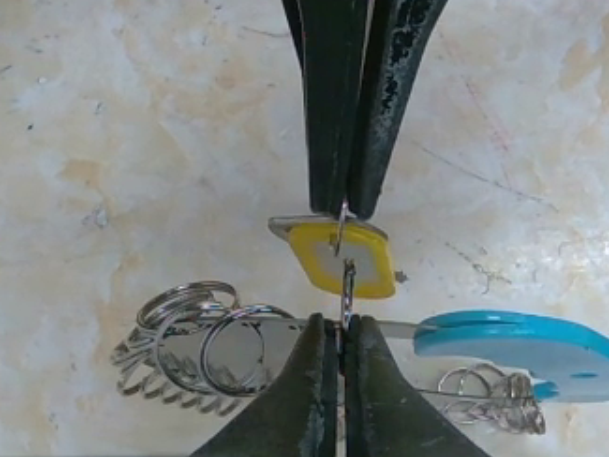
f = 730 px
[request] Distance of point <126, 281> from the lens? Tell me briefly.
[reply] 0.33 m or so.
[request] How much distance separates the camera from point <465, 246>? Tell me briefly.
[reply] 0.31 m.
[request] How far back from point <362, 323> is point <608, 145> along the optical axis? Tell me briefly.
[reply] Something like 0.18 m.
[request] I'd like to know which is nearer the camera: point <523, 220> or point <413, 435>. Answer in a sentence.
[reply] Point <413, 435> is nearer.
